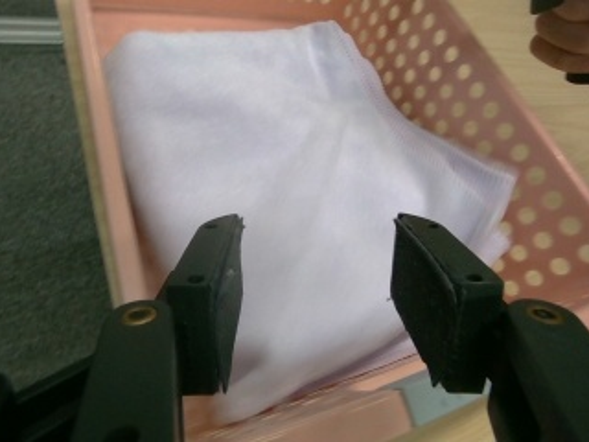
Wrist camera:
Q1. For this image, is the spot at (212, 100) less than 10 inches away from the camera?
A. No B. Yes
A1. B

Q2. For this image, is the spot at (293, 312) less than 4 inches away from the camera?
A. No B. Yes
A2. A

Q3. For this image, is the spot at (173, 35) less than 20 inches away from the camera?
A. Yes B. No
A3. A

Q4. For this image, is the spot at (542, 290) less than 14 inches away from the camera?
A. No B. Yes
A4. B

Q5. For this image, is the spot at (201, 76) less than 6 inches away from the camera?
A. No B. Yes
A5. A

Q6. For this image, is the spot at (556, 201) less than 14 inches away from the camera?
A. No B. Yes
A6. B

